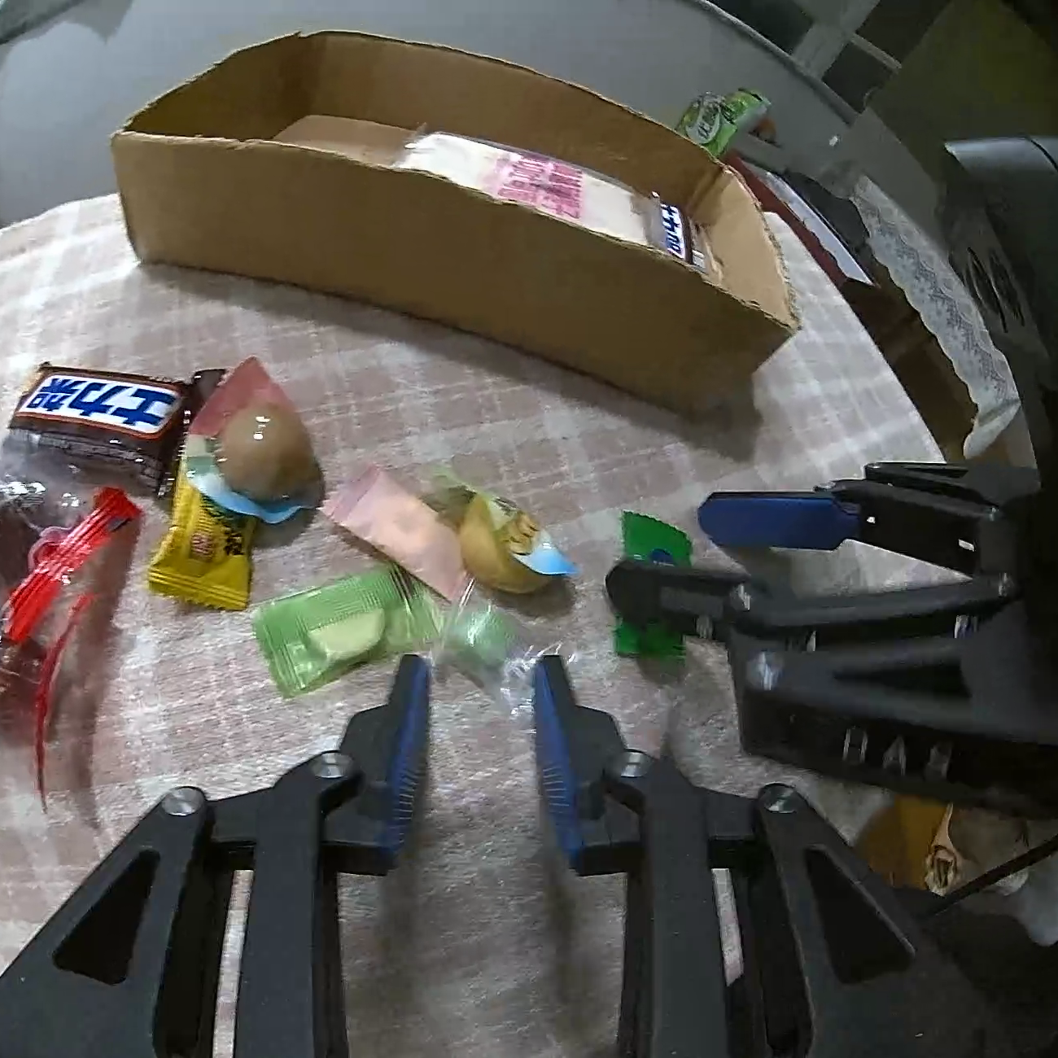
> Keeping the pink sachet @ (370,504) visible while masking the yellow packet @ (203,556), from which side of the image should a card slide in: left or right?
Left.
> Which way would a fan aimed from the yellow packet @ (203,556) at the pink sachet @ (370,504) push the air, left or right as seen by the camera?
Right.
